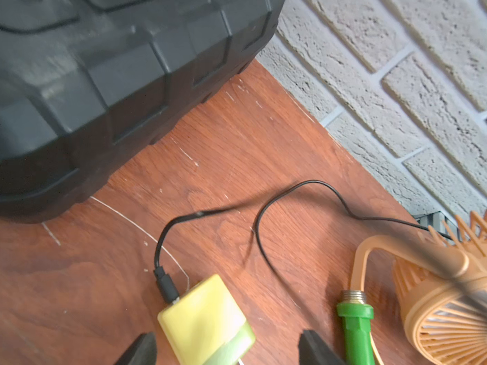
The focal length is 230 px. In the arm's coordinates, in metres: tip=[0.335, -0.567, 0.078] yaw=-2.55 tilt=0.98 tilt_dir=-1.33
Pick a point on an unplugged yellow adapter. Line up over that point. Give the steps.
Unplugged yellow adapter: at (204, 317)
Going straight down, the gripper lands at: (199, 330)
Error right in the picture ≈ 0.003 m
Error up in the picture ≈ 0.006 m
Picture right, in the arm's axes = (cos(yaw), sin(yaw)) = (cos(-2.55), sin(-2.55)) = (-0.830, -0.558)
Picture up, in the arm's axes = (-sin(yaw), cos(yaw)) = (0.558, -0.830)
Move = error right * picture right + error up * picture up = 0.003 * (-0.830, -0.558) + 0.006 * (0.558, -0.830) = (0.001, -0.007) m
New position = tip + move = (0.335, -0.567) + (0.001, -0.007) = (0.336, -0.574) m
Distance to move = sqrt(0.001^2 + (-0.007)^2) = 0.007 m
Lined up already (within 0.02 m)? 0.007 < 0.02, so yes
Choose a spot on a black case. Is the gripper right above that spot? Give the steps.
Black case: at (46, 84)
Going straight down, the gripper lands at: (199, 330)
Error right in the picture ≈ -0.081 m
Error up in the picture ≈ 0.077 m
Picture right, in the arm's axes = (cos(yaw), sin(yaw)) = (cos(-2.55), sin(-2.55)) = (-0.830, -0.558)
Picture up, in the arm's axes = (-sin(yaw), cos(yaw)) = (0.558, -0.830)
Move = error right * picture right + error up * picture up = -0.081 * (-0.830, -0.558) + 0.077 * (0.558, -0.830) = (0.110, -0.019) m
New position = tip + move = (0.335, -0.567) + (0.110, -0.019) = (0.445, -0.586) m
Distance to move = sqrt(0.110^2 + (-0.019)^2) = 0.112 m
Lined up (within 0.02 m)? 0.112 >= 0.02, so no
